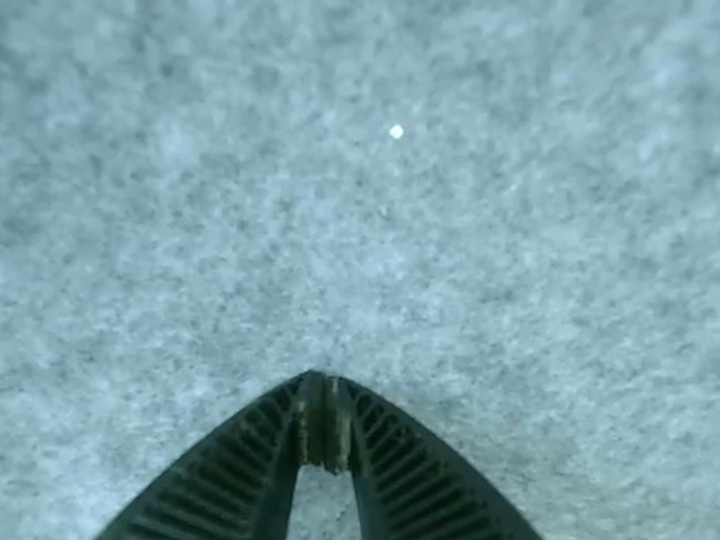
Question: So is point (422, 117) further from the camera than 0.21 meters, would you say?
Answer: No

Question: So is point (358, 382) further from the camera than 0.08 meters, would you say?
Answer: Yes

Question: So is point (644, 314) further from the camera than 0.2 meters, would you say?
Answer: No

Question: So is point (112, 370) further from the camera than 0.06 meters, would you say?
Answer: Yes

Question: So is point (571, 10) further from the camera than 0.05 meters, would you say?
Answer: Yes

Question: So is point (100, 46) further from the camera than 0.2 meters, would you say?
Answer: No

